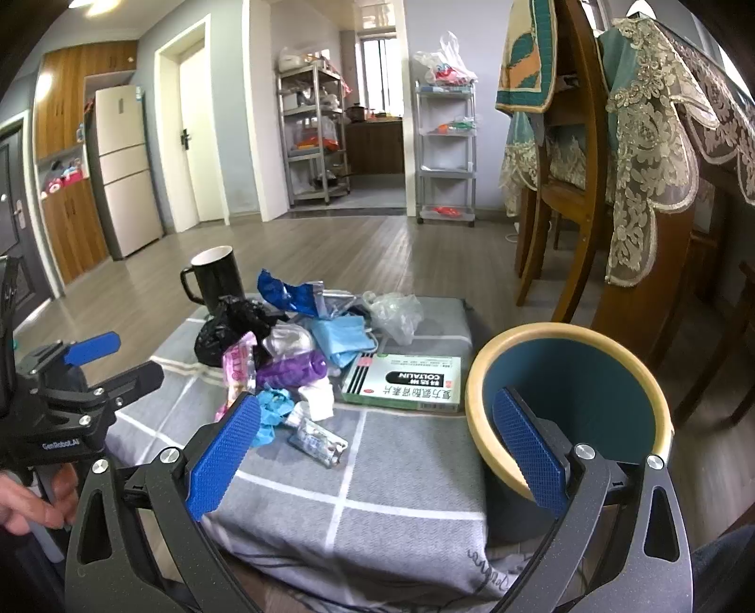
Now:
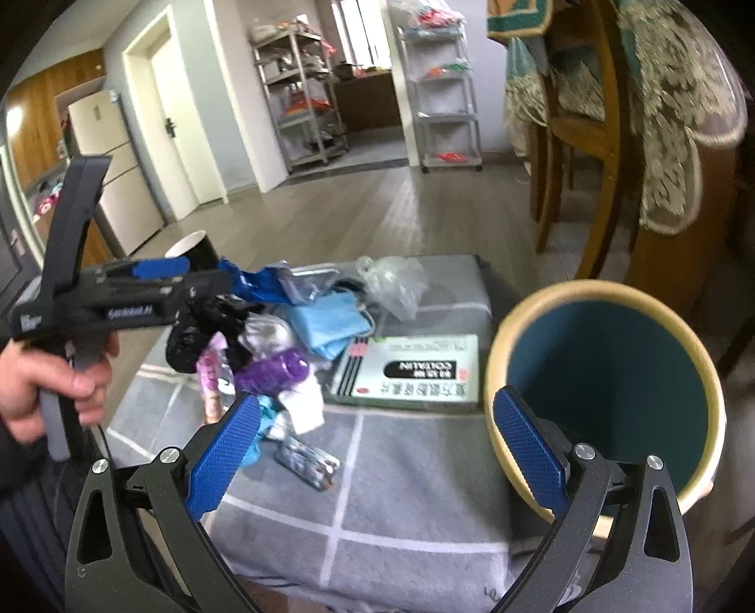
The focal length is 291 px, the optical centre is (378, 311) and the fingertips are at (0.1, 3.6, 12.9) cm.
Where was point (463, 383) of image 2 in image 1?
[449, 390]
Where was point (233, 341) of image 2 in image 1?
[259, 342]
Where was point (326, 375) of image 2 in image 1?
[336, 379]
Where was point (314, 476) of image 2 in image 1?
[324, 455]
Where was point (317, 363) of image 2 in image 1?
[330, 369]
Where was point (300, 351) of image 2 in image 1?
[321, 354]
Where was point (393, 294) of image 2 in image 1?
[396, 321]
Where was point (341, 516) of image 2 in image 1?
[347, 489]
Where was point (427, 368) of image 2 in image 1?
[421, 378]
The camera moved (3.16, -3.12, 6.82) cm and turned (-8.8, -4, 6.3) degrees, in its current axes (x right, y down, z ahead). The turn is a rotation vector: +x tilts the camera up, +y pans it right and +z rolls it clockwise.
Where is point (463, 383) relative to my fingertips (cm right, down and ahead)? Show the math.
Match in image 1: (449, 390)
Lens distortion: small
Without the rotation = (449, 390) rotated by (8.8, 4, -6.3) degrees = (474, 336)
Disparity in y = 336 − 383 = -47 px
Pixels from centre = 336 − 311 = 25 px
Depth = (focal length × move down − pixels from centre × move ahead) ÷ disparity = (291 × (-3.12) − 25 × 6.82) ÷ (-47) = (-907.92 − 170.5) ÷ (-47) = -1078.42 ÷ (-47) = 22.9 cm
Right of the camera ≈ 7.1 cm
Down from the camera ≈ 5.9 cm
From the fingertips = (right, down, depth) − fingertips = (7.1, 5.9, 22.9) − (0.1, 3.6, 12.9) = (7.0, 2.3, 10.0) cm
Would the fingertips close on that exact spot? no
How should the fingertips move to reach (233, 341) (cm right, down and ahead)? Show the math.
Match in image 1: (259, 342)
Lens distortion: too large to triangulate
Depth by eye ≈ 28.5 cm
Right of the camera ≈ -15.7 cm
Down from the camera ≈ 3.2 cm
From the fingertips = (right, down, depth) − fingertips = (-15.7, 3.2, 28.5) − (0.1, 3.6, 12.9) = (-15.8, -0.4, 15.6) cm
Would the fingertips close on that exact spot? no
